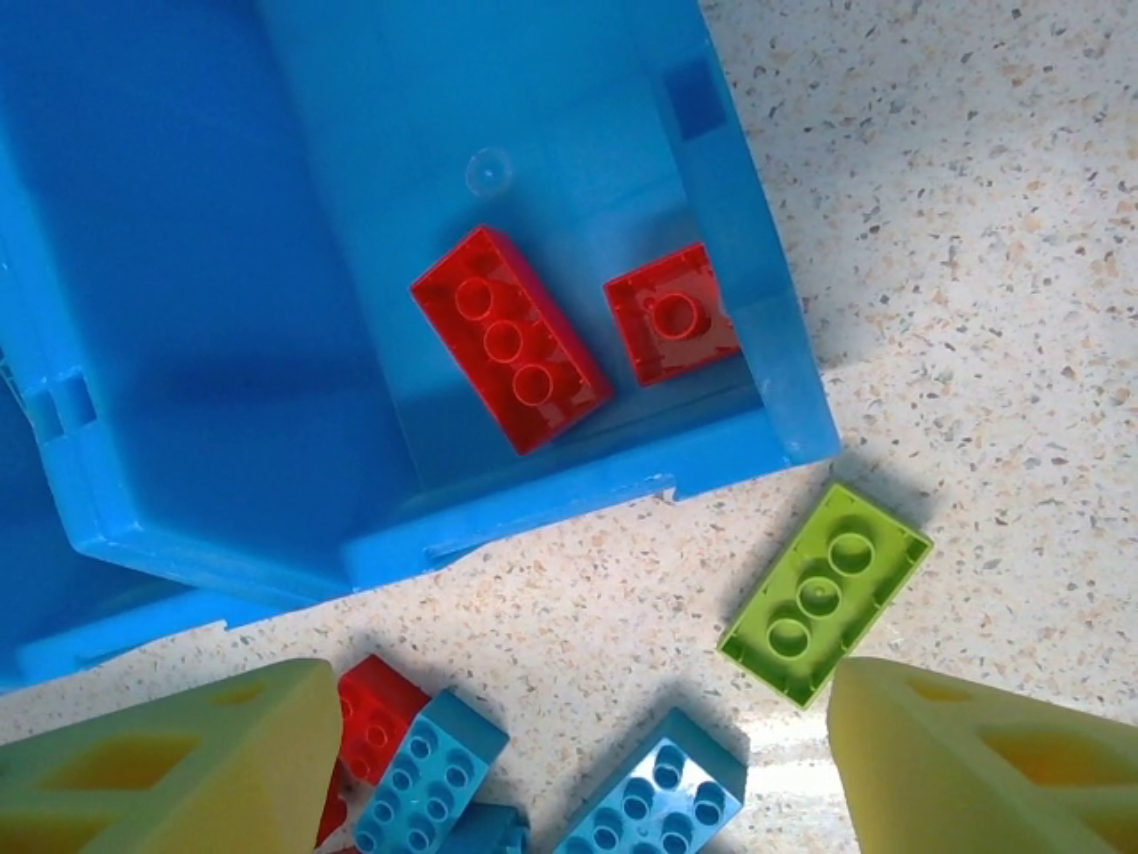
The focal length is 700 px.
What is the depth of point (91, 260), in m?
0.160
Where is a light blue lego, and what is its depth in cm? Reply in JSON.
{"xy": [448, 751], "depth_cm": 24.2}
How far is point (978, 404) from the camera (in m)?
0.197
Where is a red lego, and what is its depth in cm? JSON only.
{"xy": [484, 301], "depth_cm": 21.8}
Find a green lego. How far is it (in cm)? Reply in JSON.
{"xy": [850, 555], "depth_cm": 20.5}
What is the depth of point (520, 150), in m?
0.227
